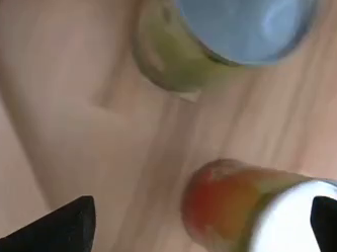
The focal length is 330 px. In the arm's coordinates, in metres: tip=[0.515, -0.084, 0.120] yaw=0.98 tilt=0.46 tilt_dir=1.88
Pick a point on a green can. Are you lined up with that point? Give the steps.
Green can: pixel (222, 19)
Spot straight below the gripper: (143, 177)
Error right in the image ~ 0.013 m
Error up in the image ~ 0.072 m
Image right, in the arm's axes = (cos(yaw), sin(yaw)) = (cos(0.98), sin(0.98)) = (0.557, 0.830)
Image up, in the arm's axes = (-sin(yaw), cos(yaw)) = (-0.830, 0.557)
Move = error right * image right + error up * image up = 0.013 * (0.557, 0.830) + 0.072 * (-0.830, 0.557) = (-0.053, 0.051) m
Target = tip + move = (0.515, -0.084) + (-0.053, 0.051) = (0.462, -0.033) m
Length of the move = sqrt((-0.053)**2 + 0.051**2) = 0.074 m
Lined up (within 0.02 m)? 0.074 >= 0.02, so no
